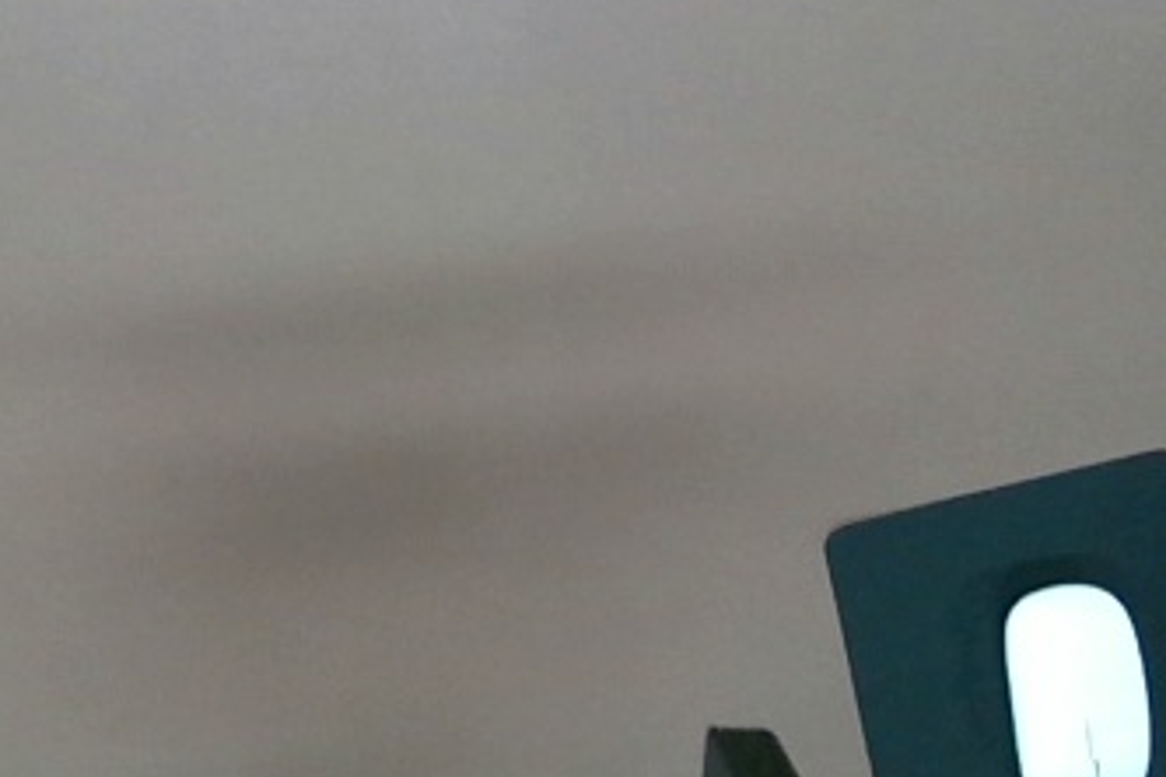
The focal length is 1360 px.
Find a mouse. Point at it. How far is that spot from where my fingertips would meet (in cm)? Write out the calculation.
Where the fingertips would meet: pixel (307, 755), depth ≈ 16.4 cm
Mouse: pixel (1069, 631), depth ≈ 60.2 cm
Ahead = object depth - fingertip depth = 60.2 - 16.4 = 43.8 cm
Right of the fingertips ≈ 31.3 cm
Down from the fingertips ≈ 11.2 cm
Total distance = √(ahead² + right² + down²) = √(43.8² + 31.3² + 11.2²) = 55.0 cm
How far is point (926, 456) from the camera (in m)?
0.605
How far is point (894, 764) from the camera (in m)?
0.631
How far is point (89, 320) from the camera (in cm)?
60.3
